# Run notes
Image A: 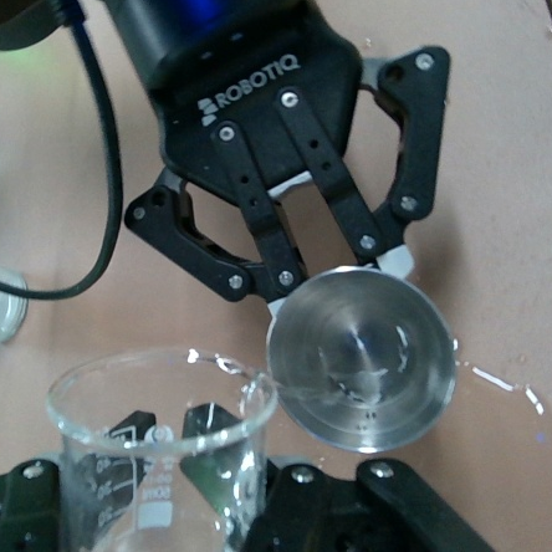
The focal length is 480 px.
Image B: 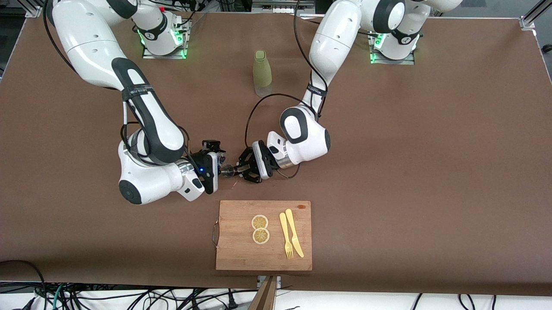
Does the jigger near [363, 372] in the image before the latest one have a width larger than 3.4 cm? yes
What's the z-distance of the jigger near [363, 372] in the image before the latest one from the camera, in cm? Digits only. 13.5
